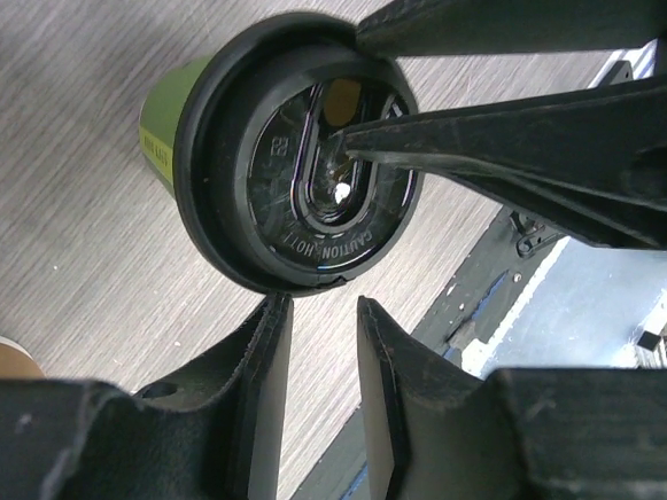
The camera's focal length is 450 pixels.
How far from the camera would you say point column 348, row 25 is?

12.2 cm

Point column 381, row 30 closer than 8 cm to the lens? Write 1 for yes and 0 for no.

0

What depth would a depth sensor at the camera report for point column 543, row 448?

3.1 cm

